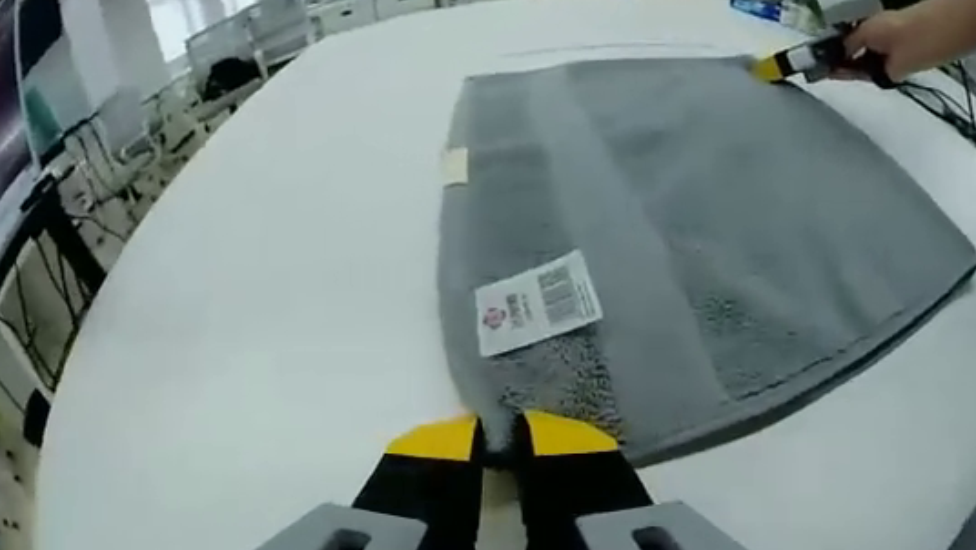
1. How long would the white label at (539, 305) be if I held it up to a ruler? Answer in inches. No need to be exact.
2
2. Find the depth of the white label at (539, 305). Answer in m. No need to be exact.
0.15
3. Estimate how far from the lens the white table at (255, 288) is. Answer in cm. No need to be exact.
19
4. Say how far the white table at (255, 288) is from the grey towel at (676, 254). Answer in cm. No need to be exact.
23
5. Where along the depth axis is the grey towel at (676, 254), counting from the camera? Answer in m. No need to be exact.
0.16
